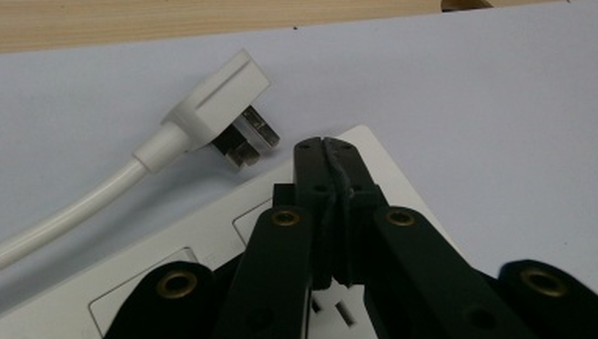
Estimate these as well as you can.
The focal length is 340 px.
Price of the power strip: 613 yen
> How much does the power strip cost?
613 yen.
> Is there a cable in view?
Yes, a cable runs in from the left side.
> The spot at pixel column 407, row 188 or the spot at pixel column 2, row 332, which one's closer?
The spot at pixel column 2, row 332, by the look of it.
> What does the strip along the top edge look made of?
Light wood.
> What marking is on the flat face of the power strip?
It has thin rectangular outlines on its face.
